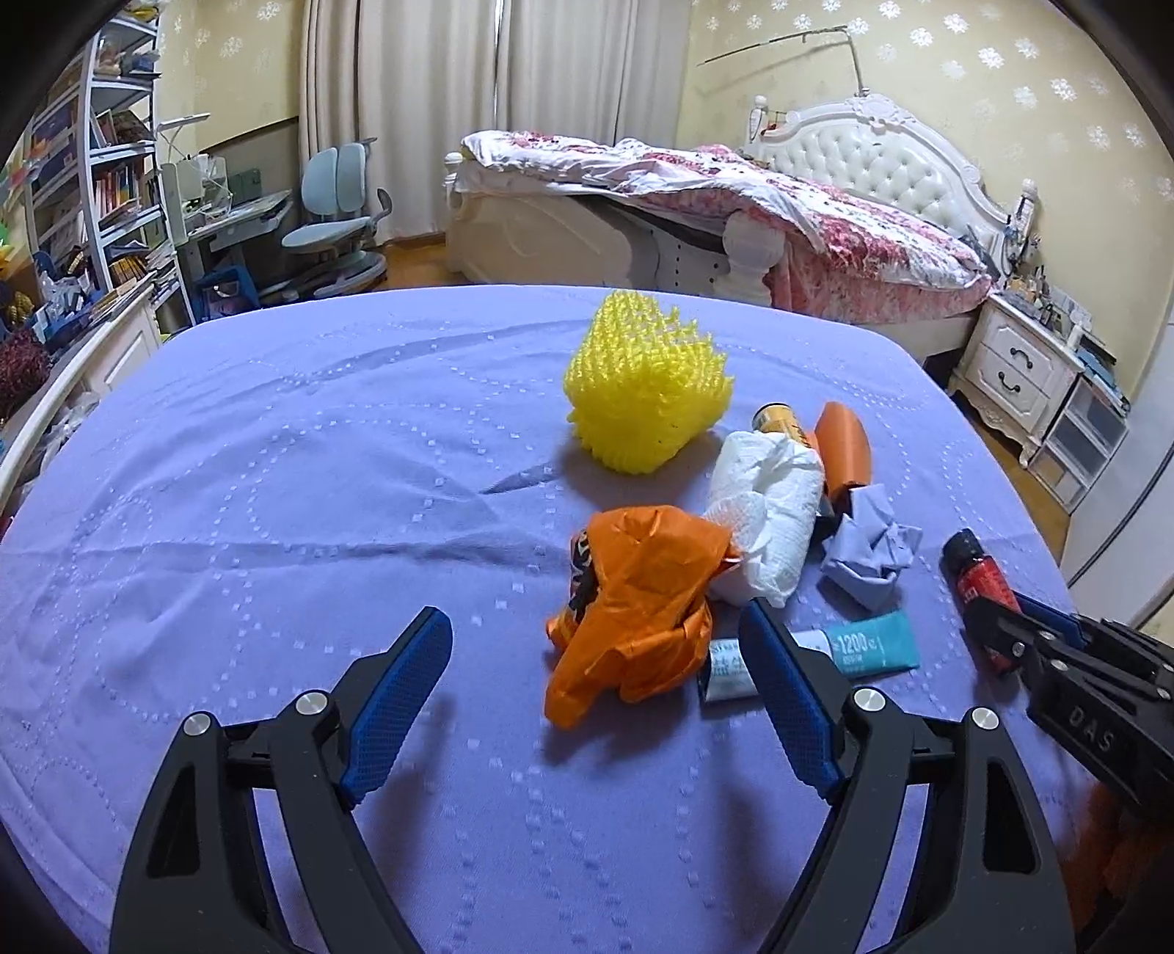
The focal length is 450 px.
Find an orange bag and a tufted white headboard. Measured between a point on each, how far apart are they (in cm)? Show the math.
Orange bag: at (633, 627), depth ≈ 10.9 cm
Tufted white headboard: at (899, 177), depth ≈ 146.2 cm
Gap in the image plane ≈ 229.8 cm
Depth gap = 146.2 - 10.9 = 135.3 cm
Distance = √(gap in the image plane² + depth gap²) = √(229.8² + 135.3²) = 266.7 cm
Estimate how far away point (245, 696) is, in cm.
10.7
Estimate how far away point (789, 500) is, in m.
0.141
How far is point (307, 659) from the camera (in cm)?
12.2
